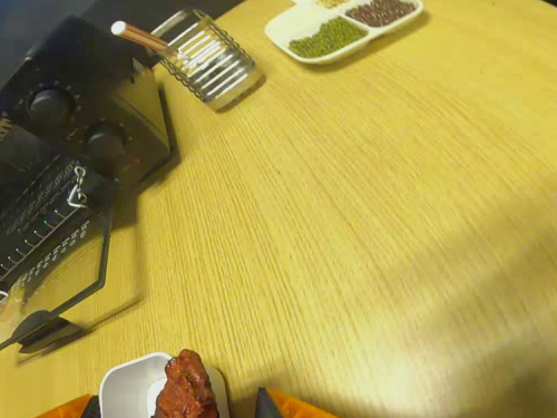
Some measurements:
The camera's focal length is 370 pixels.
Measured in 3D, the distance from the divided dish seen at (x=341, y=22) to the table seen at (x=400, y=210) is 0.233 meters.
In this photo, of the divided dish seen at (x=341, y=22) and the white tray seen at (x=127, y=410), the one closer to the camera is the white tray.
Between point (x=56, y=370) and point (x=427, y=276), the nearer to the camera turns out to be point (x=427, y=276).
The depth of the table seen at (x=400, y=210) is 0.200 meters.
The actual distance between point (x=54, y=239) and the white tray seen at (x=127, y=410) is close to 0.254 meters.
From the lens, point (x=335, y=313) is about 0.184 meters away.
